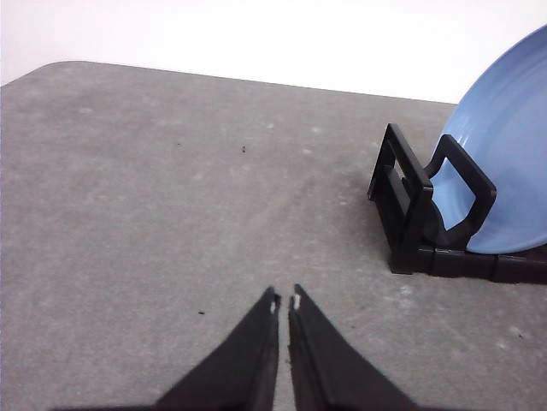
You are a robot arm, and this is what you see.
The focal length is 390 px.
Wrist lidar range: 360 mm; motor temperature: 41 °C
Query: How far does the camera sit from the blue plate at (506,171) (cm)?
Result: 33 centimetres
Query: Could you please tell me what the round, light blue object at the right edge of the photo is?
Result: A plate
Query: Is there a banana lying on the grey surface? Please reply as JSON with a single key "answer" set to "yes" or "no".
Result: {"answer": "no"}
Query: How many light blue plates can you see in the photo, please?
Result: There is one light blue plate.
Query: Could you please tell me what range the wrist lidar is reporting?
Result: The wrist lidar is reporting a range of 360 mm.
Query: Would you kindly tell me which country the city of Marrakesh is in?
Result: Marrakesh is in Morocco.
